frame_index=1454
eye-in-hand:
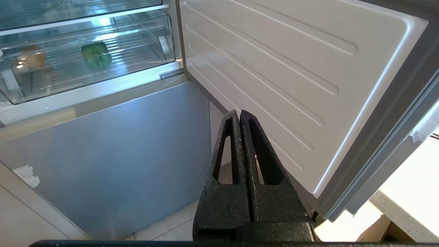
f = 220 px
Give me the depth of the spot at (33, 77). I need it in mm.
579 mm from the camera.

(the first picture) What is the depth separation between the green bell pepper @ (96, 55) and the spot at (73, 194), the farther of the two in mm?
Depth difference is 156 mm.

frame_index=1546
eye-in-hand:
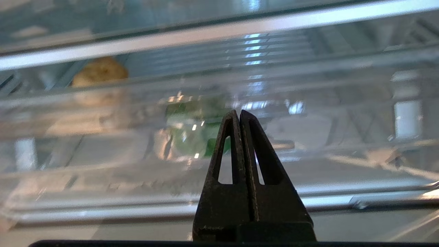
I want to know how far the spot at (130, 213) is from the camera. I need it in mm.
Close to 279 mm.

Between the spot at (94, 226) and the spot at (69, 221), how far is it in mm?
That's roughly 39 mm.

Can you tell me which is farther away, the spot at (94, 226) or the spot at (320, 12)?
The spot at (94, 226) lies farther out.

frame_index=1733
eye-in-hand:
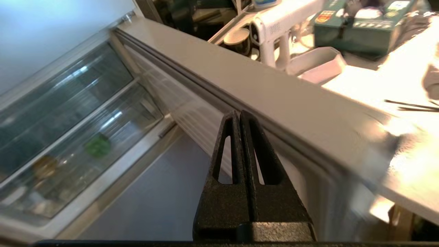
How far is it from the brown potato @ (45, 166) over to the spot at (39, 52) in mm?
They're about 323 mm apart.

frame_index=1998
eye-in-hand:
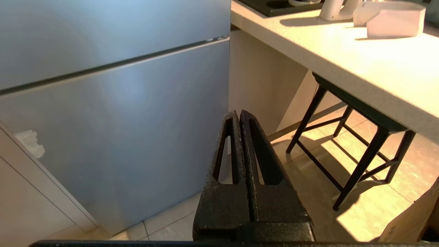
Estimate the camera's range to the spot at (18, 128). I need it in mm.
Around 541 mm.

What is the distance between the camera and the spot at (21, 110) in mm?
Maybe 522 mm.

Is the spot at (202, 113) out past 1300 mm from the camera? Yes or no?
no

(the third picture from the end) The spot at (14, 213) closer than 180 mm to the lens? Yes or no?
no

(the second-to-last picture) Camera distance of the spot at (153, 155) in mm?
766 mm or so.

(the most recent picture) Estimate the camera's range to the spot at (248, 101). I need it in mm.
Maybe 1049 mm.

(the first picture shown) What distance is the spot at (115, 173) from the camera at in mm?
Maybe 822 mm.

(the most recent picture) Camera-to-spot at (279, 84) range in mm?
Depth: 1093 mm.

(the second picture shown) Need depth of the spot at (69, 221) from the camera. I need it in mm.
That's 291 mm.

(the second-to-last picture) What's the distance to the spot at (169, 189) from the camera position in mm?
Close to 836 mm.

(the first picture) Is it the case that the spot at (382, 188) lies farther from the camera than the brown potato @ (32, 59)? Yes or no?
no

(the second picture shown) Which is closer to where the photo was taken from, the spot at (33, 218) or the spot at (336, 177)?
The spot at (336, 177) is the nearer one.

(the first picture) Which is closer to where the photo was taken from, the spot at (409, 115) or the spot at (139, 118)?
That's the spot at (409, 115).

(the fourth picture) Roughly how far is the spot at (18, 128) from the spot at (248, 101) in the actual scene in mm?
Estimated: 811 mm.

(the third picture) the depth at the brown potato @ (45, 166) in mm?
That's 598 mm.

